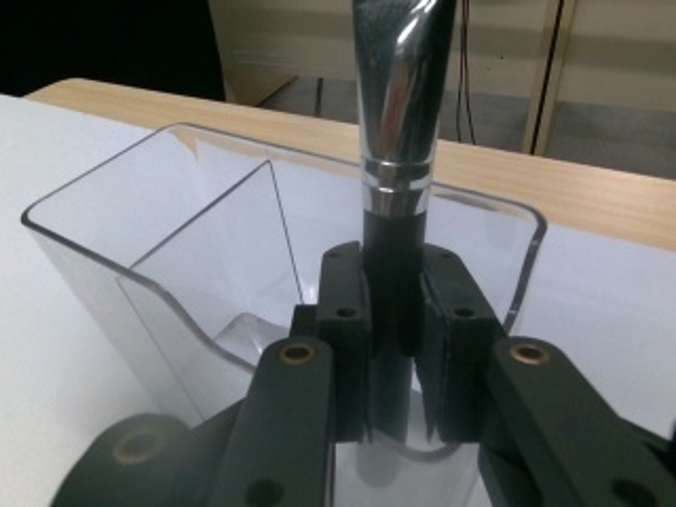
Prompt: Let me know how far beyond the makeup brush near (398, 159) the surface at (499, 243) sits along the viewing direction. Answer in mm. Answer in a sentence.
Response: The surface at (499, 243) is 38 millimetres farther back.

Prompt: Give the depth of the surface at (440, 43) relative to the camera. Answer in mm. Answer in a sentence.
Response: It's about 66 millimetres away.

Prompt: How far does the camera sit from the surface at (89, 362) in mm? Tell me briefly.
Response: Around 214 millimetres.

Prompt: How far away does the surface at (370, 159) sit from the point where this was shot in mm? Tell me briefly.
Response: Somewhere near 78 millimetres.

